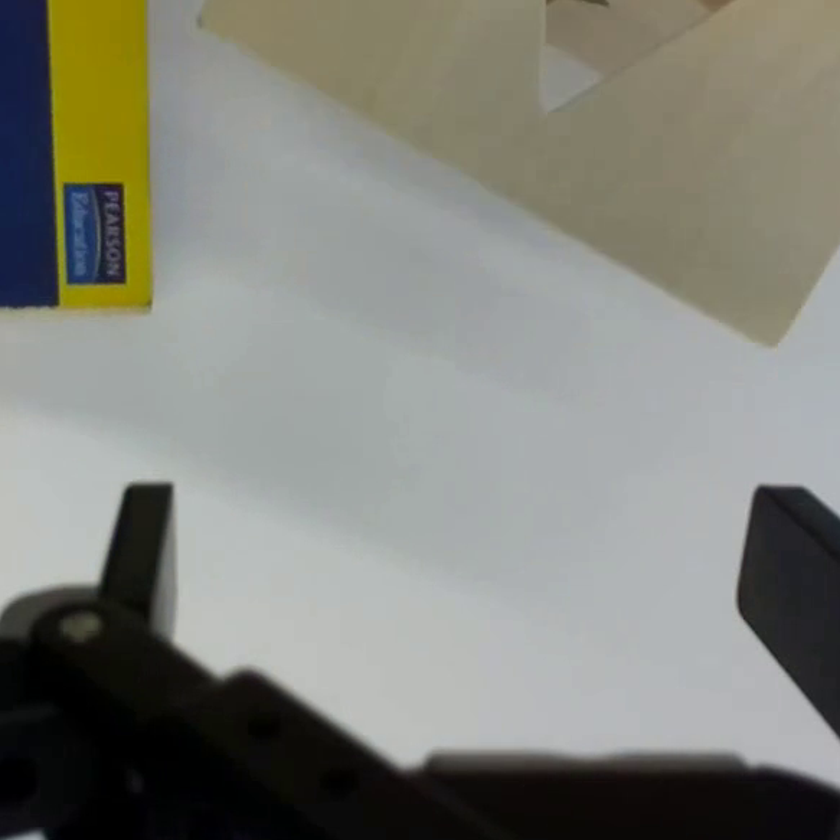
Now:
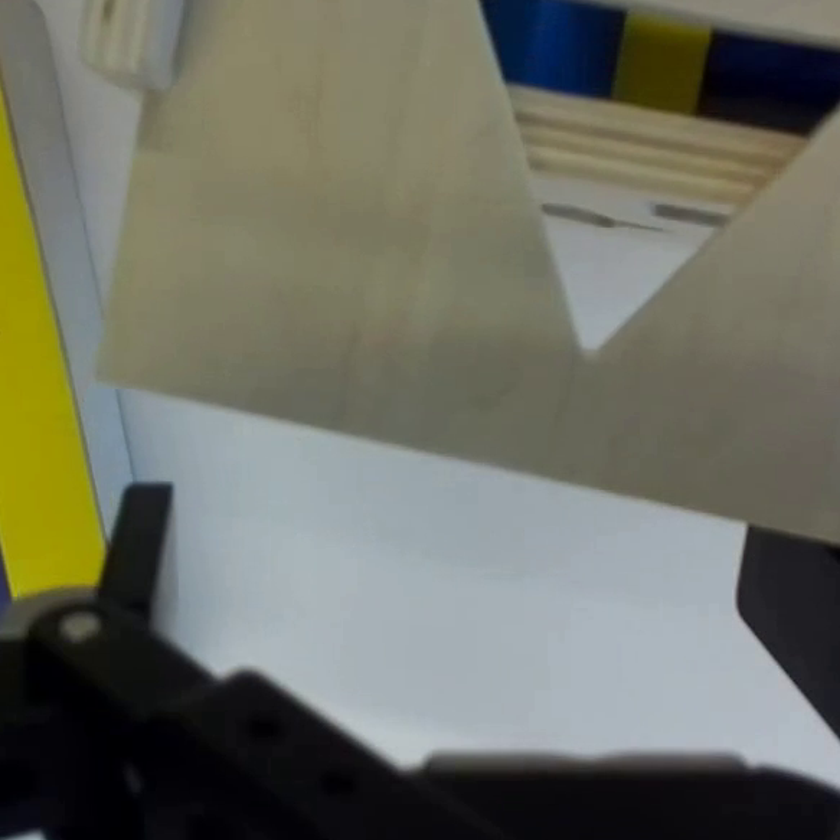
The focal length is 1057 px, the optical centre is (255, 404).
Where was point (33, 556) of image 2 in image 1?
[80, 112]
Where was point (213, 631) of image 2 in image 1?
[188, 249]
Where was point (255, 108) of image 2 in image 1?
out of view
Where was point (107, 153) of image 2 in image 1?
out of view
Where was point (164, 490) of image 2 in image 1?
on the gripper
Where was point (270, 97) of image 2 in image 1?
out of view
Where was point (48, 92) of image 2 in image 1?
out of view
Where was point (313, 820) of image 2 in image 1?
on the gripper
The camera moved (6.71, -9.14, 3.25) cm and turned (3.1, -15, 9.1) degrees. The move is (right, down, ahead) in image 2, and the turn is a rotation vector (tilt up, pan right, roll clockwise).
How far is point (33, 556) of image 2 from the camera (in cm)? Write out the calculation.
Same point in image 1: (80, 112)
Lens distortion: small
Without the rotation = (80, 112) rotated by (-3.1, 15, -9.1) degrees = (320, 185)
Shift in y = 185 - 556 = -371 px
Pixels from centre = 185 - 404 = -219 px
Depth = (focal length * move down - pixels from centre * move ahead) / shift = (1057 * (-9.14) - (-219) * 3.25) / (-371) = (-9660.98 - (-711.75)) / (-371) = -8949.23 / (-371) = 24.1 cm
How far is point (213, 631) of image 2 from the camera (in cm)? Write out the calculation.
Same point in image 1: (188, 249)
Lens distortion: small
Without the rotation = (188, 249) rotated by (-3.1, 15, -9.1) degrees = (446, 296)
Shift in y = 296 - 631 = -335 px
Pixels from centre = 296 - 404 = -108 px
Depth = (focal length * move down - pixels from centre * move ahead) / shift = (1057 * (-9.14) - (-108) * 3.25) / (-335) = (-9660.98 - (-351)) / (-335) = -9309.98 / (-335) = 27.8 cm
